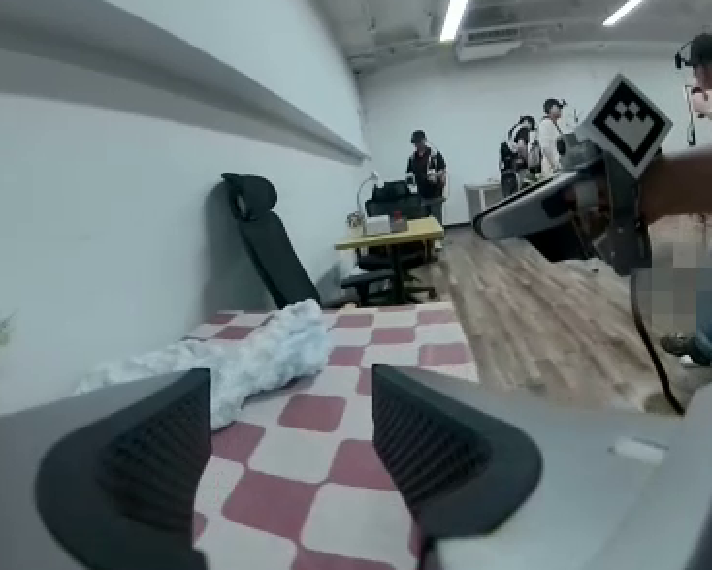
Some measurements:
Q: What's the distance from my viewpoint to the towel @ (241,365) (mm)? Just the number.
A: 402
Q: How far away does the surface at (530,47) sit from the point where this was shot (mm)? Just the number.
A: 3879
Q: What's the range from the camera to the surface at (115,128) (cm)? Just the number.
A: 45.2
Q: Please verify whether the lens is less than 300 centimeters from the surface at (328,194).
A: Yes
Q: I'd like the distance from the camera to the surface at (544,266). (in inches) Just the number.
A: 110.6
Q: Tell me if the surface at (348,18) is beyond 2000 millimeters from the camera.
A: Yes
